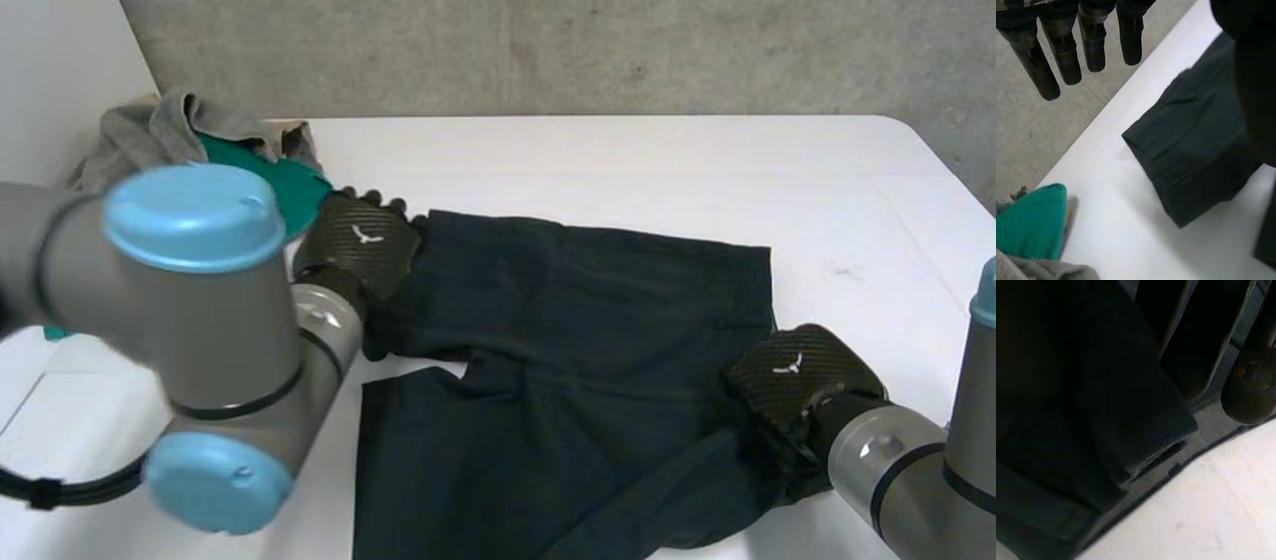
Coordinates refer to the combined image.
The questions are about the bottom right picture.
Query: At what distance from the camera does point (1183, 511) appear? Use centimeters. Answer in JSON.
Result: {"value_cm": 21.0}
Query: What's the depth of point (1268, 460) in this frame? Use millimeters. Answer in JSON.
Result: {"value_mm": 273}
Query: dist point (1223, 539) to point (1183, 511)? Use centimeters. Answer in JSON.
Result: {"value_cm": 2.8}
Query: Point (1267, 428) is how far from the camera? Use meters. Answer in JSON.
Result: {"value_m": 0.290}
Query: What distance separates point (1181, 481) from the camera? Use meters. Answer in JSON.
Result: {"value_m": 0.219}
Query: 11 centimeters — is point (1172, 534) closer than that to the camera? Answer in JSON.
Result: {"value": false}
